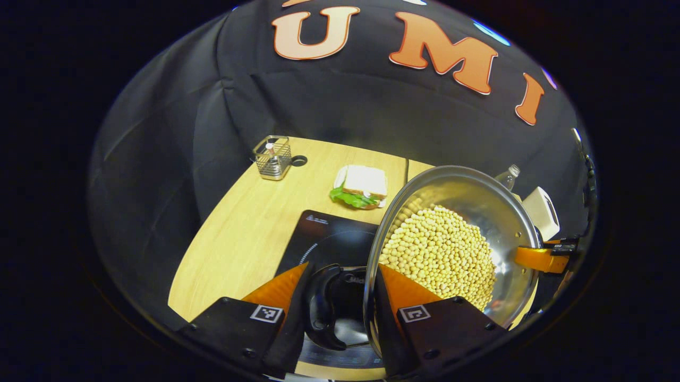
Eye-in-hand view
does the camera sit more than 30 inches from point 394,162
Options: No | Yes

No

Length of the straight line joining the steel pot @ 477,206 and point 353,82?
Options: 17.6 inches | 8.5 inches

17.6 inches

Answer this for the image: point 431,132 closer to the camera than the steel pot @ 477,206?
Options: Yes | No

No

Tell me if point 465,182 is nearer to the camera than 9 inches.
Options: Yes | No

Yes

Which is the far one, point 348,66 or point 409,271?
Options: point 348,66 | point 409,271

point 348,66

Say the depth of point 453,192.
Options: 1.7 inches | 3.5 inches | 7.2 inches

7.2 inches

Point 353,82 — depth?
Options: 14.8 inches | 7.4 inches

14.8 inches

